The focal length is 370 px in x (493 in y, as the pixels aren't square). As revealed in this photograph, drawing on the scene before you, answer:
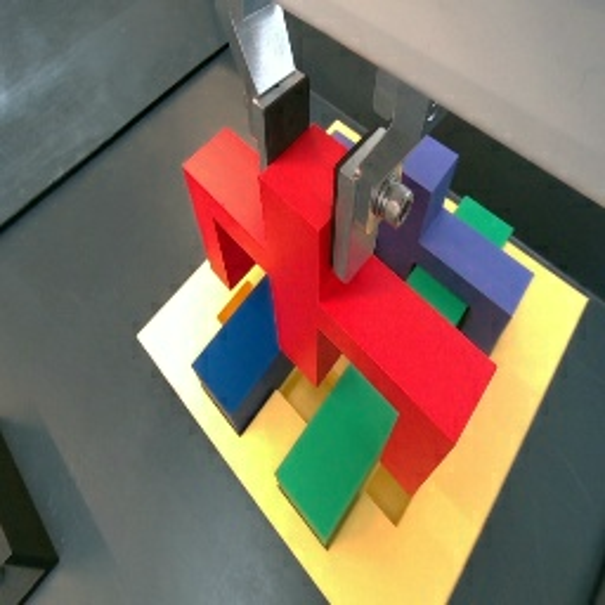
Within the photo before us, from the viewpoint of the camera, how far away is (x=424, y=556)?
20.2 cm

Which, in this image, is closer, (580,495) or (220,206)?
(220,206)

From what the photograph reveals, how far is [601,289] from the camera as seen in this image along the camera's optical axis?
0.313 m

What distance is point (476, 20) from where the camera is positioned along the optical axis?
0.060m

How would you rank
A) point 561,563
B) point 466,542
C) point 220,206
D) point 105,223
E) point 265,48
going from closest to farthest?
point 265,48 → point 220,206 → point 466,542 → point 561,563 → point 105,223

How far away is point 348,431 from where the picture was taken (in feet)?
0.672

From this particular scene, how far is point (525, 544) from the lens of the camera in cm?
24.9

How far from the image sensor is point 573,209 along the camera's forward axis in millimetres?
295

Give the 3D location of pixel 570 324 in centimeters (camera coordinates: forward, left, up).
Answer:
(25.0, -18.9, -1.2)

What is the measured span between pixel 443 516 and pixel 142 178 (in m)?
0.374

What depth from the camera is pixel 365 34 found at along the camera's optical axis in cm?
7.7

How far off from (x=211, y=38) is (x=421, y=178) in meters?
0.384

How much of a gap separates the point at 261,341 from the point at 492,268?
0.145m

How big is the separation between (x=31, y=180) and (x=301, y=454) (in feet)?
1.249

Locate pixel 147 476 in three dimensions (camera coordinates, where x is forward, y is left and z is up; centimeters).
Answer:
(28.0, 11.3, -10.0)

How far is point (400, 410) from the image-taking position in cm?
14.8

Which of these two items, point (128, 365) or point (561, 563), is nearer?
point (561, 563)

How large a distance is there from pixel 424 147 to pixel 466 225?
49mm

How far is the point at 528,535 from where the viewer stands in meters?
0.251

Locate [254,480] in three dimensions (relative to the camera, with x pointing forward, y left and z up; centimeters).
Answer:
(22.2, 2.5, -8.1)

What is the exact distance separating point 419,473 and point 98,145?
16.86 inches

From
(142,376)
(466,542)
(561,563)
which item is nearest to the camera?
(466,542)

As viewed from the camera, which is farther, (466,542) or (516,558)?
(516,558)
